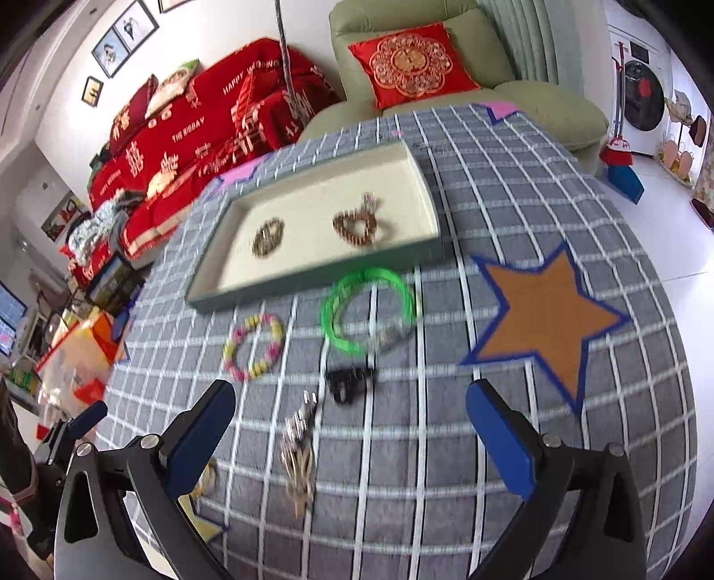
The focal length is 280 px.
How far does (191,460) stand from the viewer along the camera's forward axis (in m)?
0.07

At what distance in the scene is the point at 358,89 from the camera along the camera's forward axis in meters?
0.88

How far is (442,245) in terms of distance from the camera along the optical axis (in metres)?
0.21

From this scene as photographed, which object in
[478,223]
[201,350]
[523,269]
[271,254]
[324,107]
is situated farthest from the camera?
[324,107]

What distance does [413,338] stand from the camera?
20.2 cm

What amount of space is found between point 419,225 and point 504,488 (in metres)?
0.24

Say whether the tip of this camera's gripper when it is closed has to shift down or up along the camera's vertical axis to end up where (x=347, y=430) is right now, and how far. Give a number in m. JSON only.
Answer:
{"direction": "down", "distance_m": 0.053}

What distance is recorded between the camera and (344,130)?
1.584 ft

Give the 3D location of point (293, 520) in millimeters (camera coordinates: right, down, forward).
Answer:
(-41, 158, 152)

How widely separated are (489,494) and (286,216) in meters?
0.37

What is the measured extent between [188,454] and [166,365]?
0.946 ft

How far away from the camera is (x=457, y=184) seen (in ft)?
0.92

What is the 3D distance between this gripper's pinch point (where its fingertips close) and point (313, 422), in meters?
0.09

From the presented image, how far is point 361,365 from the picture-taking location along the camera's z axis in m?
0.20

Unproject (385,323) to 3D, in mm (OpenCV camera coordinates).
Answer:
(29, 15, 216)

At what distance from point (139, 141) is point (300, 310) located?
7.143 ft

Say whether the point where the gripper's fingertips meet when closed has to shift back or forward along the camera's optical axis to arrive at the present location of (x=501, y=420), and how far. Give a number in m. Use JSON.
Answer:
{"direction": "back", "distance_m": 0.053}

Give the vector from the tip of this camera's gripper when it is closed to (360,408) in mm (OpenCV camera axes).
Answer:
(7, 38, 58)

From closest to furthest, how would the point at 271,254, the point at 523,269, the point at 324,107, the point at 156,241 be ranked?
the point at 523,269 → the point at 271,254 → the point at 324,107 → the point at 156,241

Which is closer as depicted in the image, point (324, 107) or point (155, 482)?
point (155, 482)

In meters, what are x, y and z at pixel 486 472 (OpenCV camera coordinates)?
(0.085, 0.105, 0.133)

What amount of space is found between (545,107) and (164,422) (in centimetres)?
104.3

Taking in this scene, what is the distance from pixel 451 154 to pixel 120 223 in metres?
1.94

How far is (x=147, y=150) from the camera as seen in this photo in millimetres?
1341

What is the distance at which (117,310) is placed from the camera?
0.59 m

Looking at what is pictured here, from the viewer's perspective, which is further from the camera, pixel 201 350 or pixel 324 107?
pixel 324 107

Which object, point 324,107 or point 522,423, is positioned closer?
point 522,423
